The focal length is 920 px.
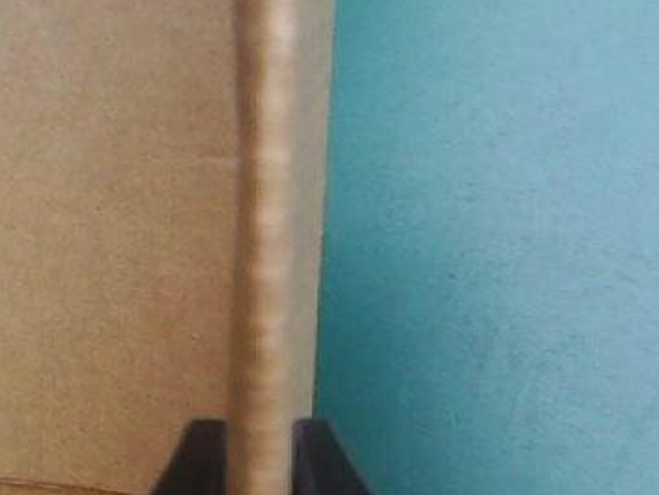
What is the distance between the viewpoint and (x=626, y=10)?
15.62 inches

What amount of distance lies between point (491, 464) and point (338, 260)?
0.331 ft

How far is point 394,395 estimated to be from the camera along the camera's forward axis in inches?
14.73

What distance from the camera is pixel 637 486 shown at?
1.161 ft

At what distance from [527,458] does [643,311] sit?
0.236 feet

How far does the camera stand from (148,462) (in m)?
0.174

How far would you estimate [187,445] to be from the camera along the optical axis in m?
0.108

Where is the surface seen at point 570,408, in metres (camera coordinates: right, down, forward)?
(0.091, 0.061, 0.364)

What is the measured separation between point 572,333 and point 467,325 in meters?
0.039

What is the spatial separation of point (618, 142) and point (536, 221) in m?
0.045

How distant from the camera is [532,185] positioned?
0.386m

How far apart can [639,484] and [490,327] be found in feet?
0.254

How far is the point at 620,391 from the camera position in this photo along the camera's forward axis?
1.189 feet

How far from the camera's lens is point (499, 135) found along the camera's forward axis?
0.393 metres

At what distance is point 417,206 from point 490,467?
0.108 metres

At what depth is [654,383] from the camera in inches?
14.22

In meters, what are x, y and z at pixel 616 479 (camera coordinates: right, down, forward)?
(0.106, 0.086, 0.355)

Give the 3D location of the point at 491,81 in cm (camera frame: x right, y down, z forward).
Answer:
(6.8, -7.0, 39.8)
